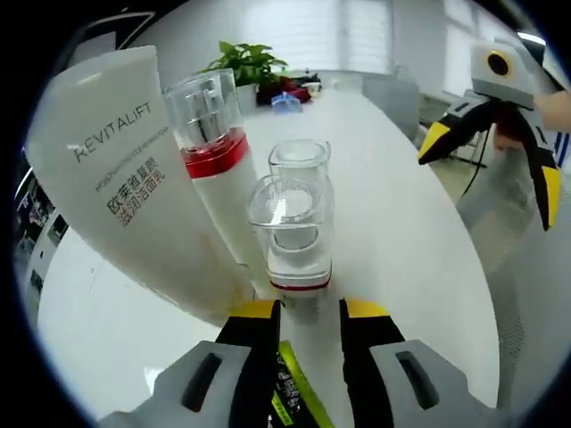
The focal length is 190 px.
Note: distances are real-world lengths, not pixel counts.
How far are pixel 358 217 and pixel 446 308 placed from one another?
14.8cm

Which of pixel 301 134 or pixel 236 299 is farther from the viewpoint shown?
pixel 301 134

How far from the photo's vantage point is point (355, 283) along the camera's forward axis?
0.530 ft

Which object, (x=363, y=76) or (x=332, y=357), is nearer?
(x=332, y=357)

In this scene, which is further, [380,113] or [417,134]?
[417,134]

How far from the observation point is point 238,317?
84 mm

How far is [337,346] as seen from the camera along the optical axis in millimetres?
123

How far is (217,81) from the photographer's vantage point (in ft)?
0.211

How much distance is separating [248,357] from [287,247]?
0.045 m

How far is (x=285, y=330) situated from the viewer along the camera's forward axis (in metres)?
0.135

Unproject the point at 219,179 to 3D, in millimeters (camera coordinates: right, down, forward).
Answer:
(-39, -19, 81)

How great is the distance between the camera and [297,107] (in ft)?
1.947

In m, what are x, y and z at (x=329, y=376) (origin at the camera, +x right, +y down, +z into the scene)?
(0.020, 0.119, 0.105)

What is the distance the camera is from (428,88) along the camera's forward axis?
1.393 meters

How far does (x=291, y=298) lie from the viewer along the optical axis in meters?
0.085

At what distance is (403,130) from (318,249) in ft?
5.002

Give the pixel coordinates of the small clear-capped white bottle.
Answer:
(292, 241)

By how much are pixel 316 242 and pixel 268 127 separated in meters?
0.512
